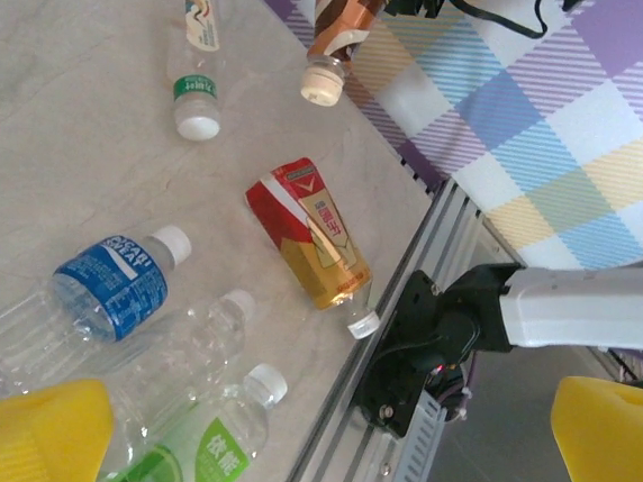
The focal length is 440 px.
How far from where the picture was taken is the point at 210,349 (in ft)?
1.202

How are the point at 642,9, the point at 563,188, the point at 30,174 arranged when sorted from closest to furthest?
the point at 30,174, the point at 642,9, the point at 563,188

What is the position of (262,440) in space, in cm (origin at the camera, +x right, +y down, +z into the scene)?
(-4.2, 14.2, 31.5)

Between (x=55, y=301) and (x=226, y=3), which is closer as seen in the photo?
(x=55, y=301)

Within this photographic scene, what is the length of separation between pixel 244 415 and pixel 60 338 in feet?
0.458

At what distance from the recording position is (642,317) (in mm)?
314

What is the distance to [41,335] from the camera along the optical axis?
30.3 centimetres

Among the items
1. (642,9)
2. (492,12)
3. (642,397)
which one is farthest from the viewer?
(492,12)

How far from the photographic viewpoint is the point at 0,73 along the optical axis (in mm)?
352

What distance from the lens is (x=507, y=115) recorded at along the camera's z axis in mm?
610

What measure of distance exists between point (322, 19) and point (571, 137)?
42.7 centimetres

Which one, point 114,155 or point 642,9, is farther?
point 642,9

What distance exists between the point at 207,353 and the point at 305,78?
234 mm

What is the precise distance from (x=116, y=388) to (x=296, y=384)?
15.6 cm

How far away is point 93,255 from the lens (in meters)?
0.291

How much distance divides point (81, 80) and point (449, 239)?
49.3cm

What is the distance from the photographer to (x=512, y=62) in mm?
567

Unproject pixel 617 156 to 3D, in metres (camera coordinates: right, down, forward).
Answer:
(0.396, -0.113, 0.577)

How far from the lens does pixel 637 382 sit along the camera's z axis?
0.656 meters

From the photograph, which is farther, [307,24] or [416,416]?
[307,24]

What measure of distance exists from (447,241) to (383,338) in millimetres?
221

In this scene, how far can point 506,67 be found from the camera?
57.3 cm

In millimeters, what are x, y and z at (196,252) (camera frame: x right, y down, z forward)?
(-112, 10, 397)
